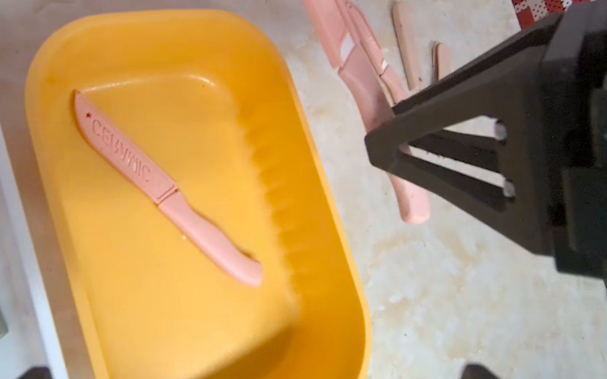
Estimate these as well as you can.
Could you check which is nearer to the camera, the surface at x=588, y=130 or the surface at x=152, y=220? The surface at x=588, y=130.
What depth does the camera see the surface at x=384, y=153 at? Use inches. 7.6 in.
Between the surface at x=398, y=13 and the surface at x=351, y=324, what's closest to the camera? The surface at x=351, y=324.
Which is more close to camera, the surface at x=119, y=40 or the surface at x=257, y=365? The surface at x=119, y=40.
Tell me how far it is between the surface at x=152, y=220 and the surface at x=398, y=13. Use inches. 14.0 in.
